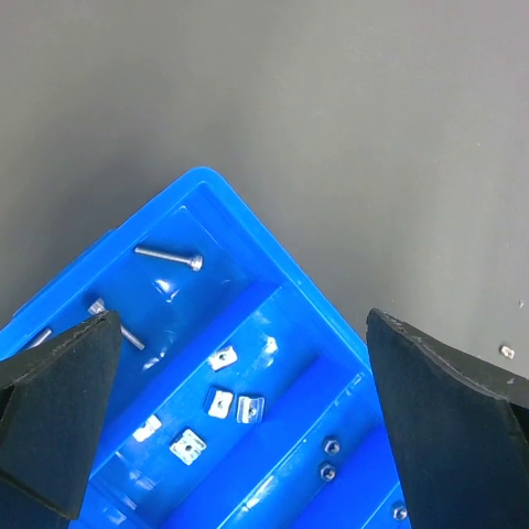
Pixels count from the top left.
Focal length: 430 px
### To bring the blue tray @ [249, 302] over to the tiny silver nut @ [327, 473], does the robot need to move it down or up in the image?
down

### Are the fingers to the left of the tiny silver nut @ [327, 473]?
yes

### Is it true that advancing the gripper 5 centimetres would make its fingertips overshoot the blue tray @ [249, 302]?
no

